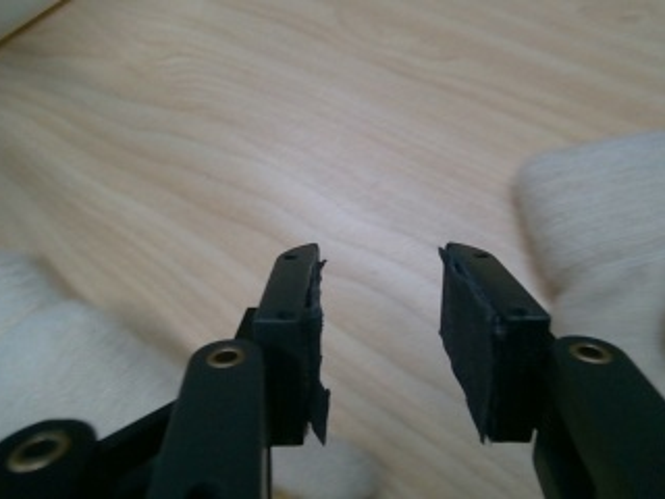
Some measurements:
### which of the spot at pixel (645, 302) and the spot at pixel (643, 464) does the camera see from farther away
spot at pixel (645, 302)

### Please tell me the depth of the spot at pixel (25, 235) as seen from the camera. Measure in cm. Digits only.
20.7

### From where this photo was taken, how far away is the spot at pixel (570, 304)? Measure in cm. Digits only.
15.2

### Between the spot at pixel (304, 456) and the spot at pixel (28, 71), what's the distance? Measure in cm. Digits only.
27.5

### camera to the spot at pixel (28, 71) longer than camera to the spot at pixel (304, 456)?
Yes

### Camera-to-spot at pixel (300, 452) range? Measure in cm. Digits only.
13.5

### What is the distance between the spot at pixel (300, 452) and the spot at pixel (645, 302), measured point to point? Measure in cm. Digits only.
12.3

